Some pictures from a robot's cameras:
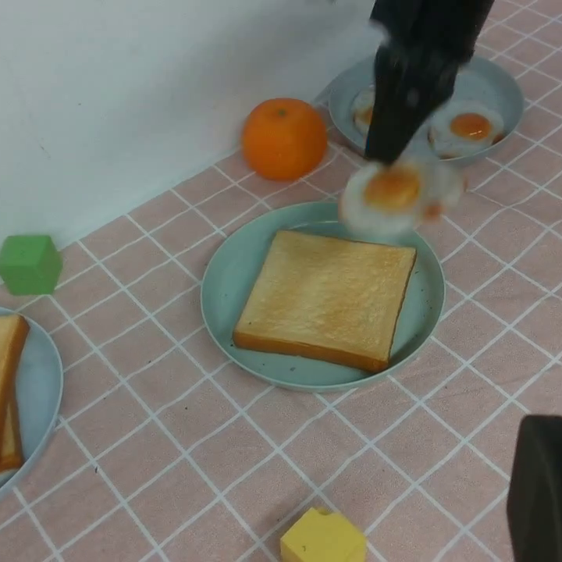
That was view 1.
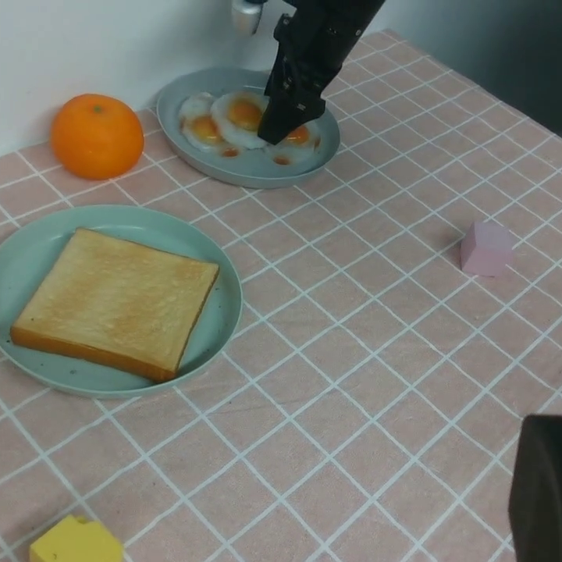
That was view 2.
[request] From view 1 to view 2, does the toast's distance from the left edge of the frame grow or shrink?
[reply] shrink
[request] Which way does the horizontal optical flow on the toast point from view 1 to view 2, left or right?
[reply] left
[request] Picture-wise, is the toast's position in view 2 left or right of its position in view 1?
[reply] left
